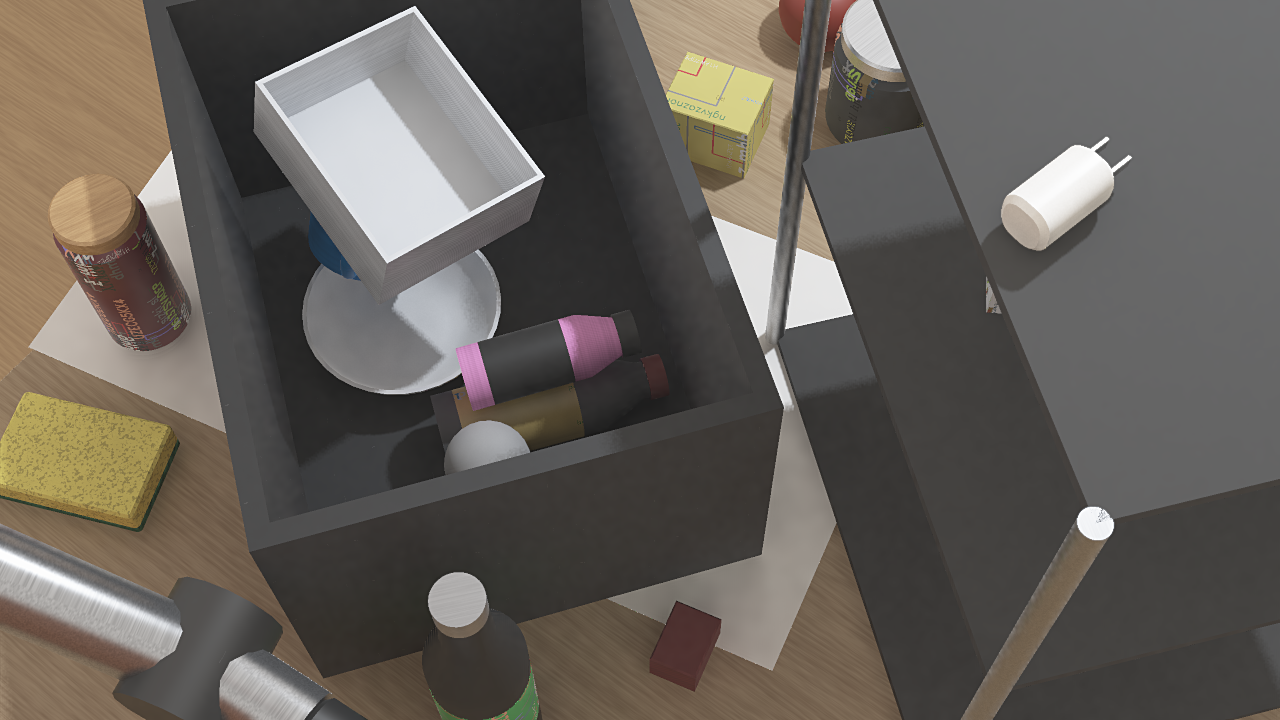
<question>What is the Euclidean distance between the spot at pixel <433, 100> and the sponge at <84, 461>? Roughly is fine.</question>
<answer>0.34m</answer>
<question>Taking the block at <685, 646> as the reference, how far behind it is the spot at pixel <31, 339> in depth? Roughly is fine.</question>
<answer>1.07m</answer>
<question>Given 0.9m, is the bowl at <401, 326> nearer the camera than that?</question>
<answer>nope</answer>
